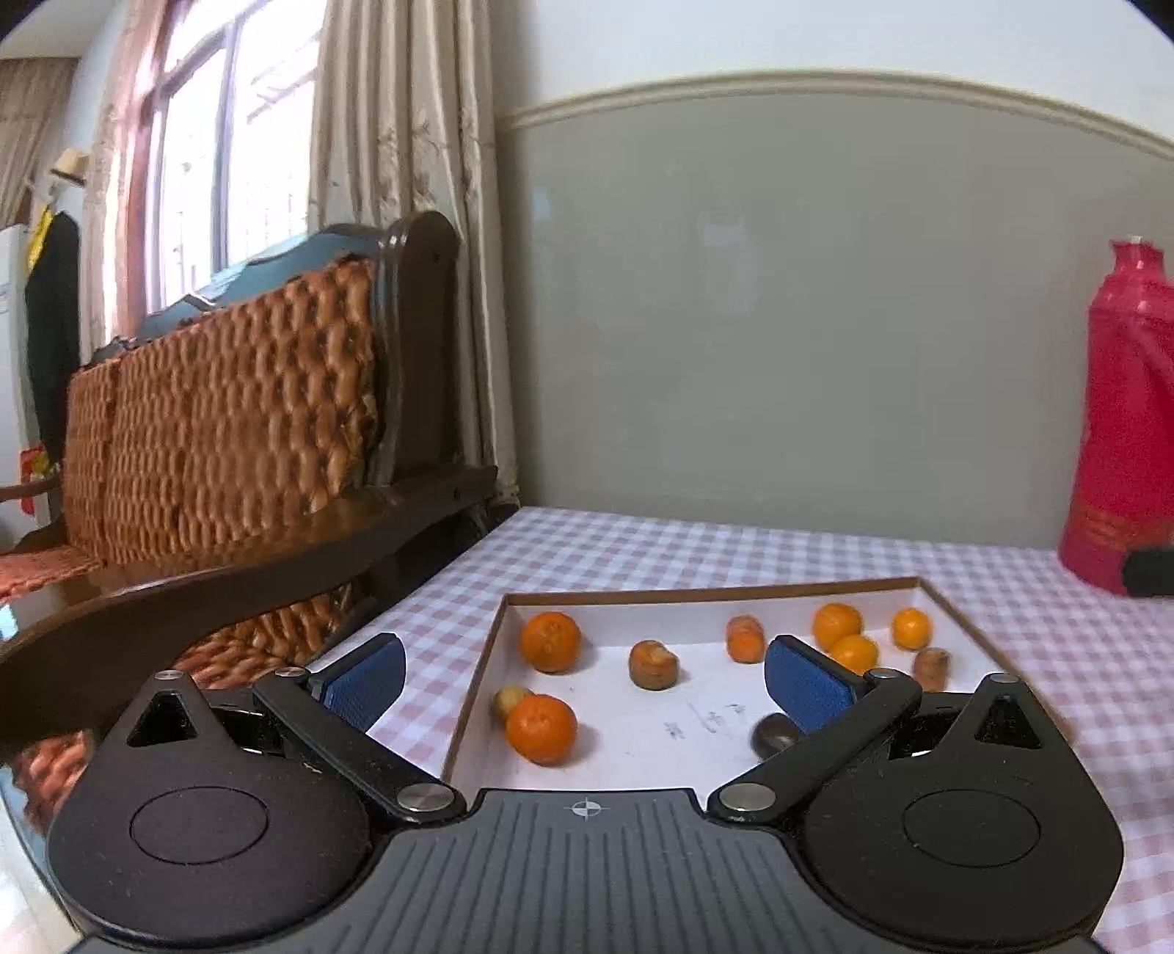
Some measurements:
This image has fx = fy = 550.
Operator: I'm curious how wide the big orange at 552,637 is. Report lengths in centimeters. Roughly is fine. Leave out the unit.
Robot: 4
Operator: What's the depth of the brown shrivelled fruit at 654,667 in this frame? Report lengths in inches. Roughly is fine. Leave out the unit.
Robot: 13
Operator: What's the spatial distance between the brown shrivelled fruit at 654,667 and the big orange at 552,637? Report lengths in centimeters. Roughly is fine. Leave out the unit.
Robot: 7
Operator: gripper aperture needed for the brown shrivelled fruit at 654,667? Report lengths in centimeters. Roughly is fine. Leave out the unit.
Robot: 3
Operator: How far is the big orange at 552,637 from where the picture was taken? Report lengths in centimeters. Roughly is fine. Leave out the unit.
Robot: 36
